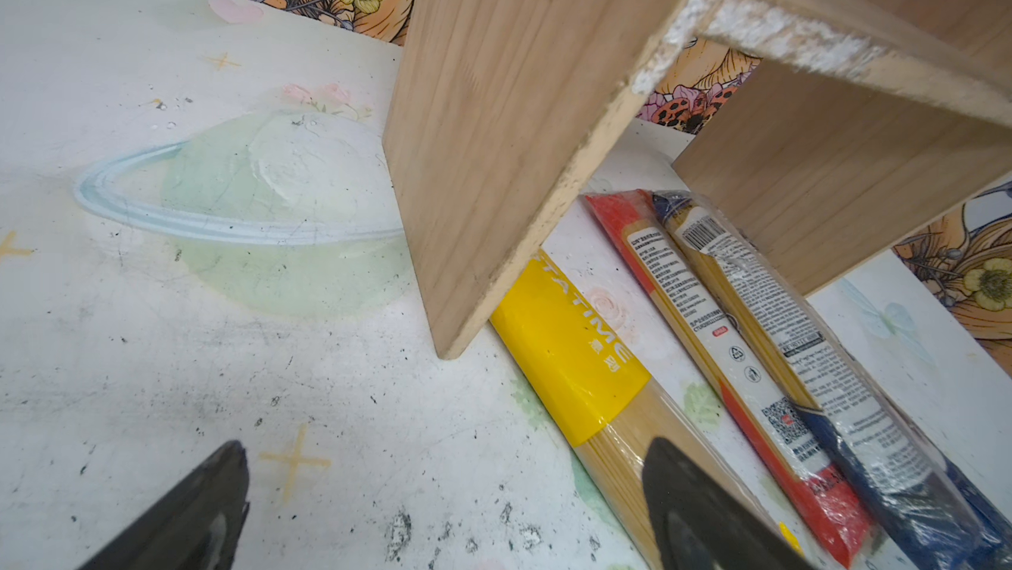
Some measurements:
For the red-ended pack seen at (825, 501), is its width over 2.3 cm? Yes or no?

yes

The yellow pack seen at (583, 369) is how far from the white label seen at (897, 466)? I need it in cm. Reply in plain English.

I'd say 20.6 cm.

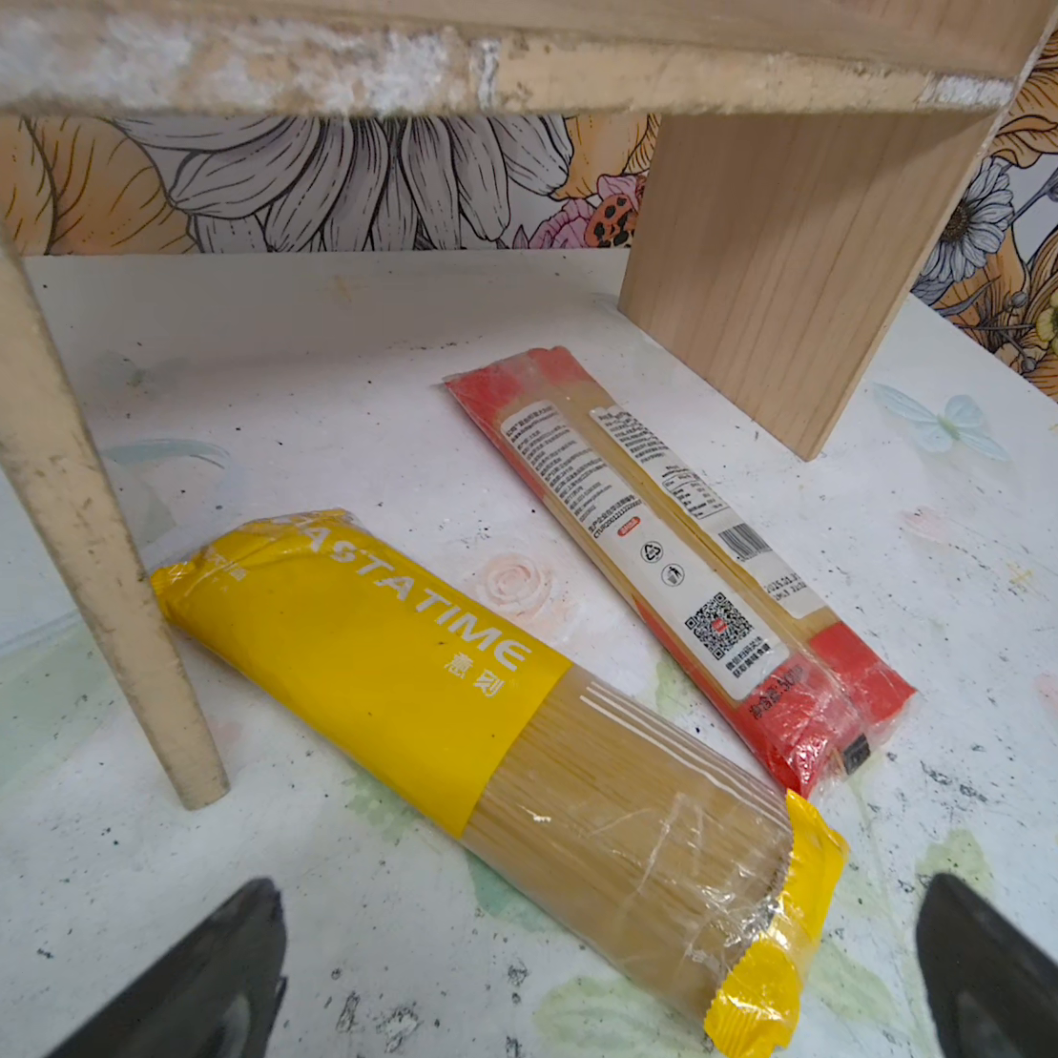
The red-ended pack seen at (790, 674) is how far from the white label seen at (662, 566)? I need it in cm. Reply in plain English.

I'd say 7.5 cm.

